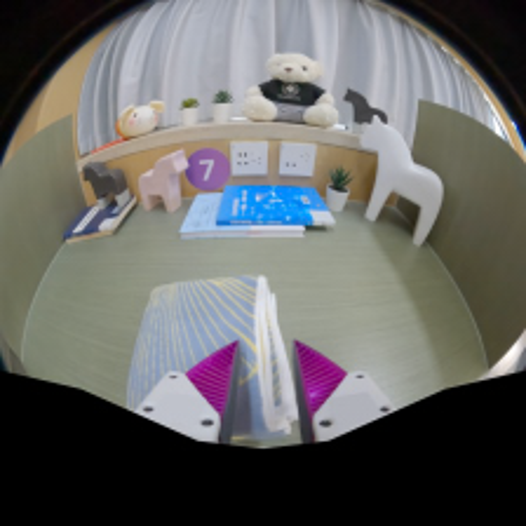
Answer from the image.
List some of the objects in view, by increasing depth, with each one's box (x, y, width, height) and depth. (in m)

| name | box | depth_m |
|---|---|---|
| white horse figurine | [362, 115, 82, 132] | 0.360 |
| plush toy | [92, 101, 72, 52] | 0.379 |
| black horse figurine | [85, 162, 47, 47] | 0.379 |
| pink horse figurine | [139, 150, 49, 61] | 0.408 |
| blue book | [178, 193, 127, 47] | 0.414 |
| black horse figurine | [343, 89, 44, 35] | 0.415 |
| small potted plant | [211, 89, 21, 35] | 0.421 |
| blue book | [216, 186, 120, 39] | 0.433 |
| small potted plant | [181, 99, 19, 28] | 0.445 |
| white wall socket | [230, 141, 38, 35] | 0.456 |
| white wall socket | [279, 141, 38, 35] | 0.458 |
| purple round sign | [186, 148, 44, 42] | 0.468 |
| small potted plant | [326, 167, 26, 44] | 0.479 |

